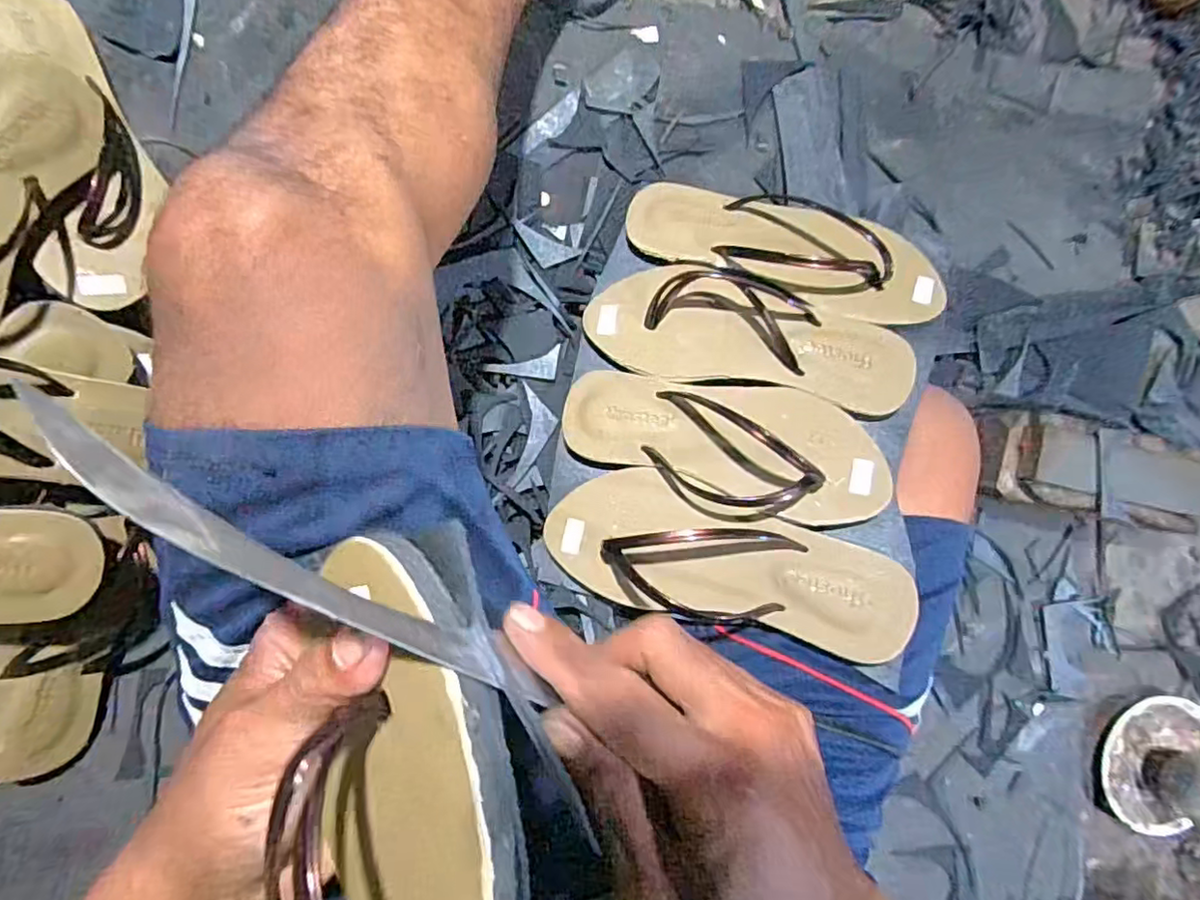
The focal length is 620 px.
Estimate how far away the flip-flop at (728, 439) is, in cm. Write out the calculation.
Edge pixels: (566, 400), (892, 483)
Physical size ≈ 24.7 cm
Apparent size = sqrt((892 - 566)^2 + (483 - 400)^2) = 336 px
Distance from the camera = focal length * physical size / apparent size = 620 * 24.7 / 336 = 45.6 cm
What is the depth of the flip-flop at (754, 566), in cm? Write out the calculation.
Edge pixels: (554, 508), (910, 641)
Physical size ≈ 26.4 cm
Apparent size = sqrt((910 - 554)^2 + (641 - 508)^2) = 380 px
Distance from the camera = focal length * physical size / apparent size = 620 * 26.4 / 380 = 43.1 cm
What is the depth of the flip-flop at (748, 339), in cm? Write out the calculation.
Edge pixels: (586, 305), (916, 369)
Physical size ≈ 25.9 cm
Apparent size = sqrt((916 - 586)^2 + (369 - 305)^2) = 336 px
Distance from the camera = focal length * physical size / apparent size = 620 * 25.9 / 336 = 47.8 cm
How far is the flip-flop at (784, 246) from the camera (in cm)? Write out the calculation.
Edge pixels: (632, 197), (946, 297)
Physical size ≈ 26.1 cm
Apparent size = sqrt((946 - 632)^2 + (297 - 197)^2) = 330 px
Distance from the camera = focal length * physical size / apparent size = 620 * 26.1 / 330 = 49.0 cm
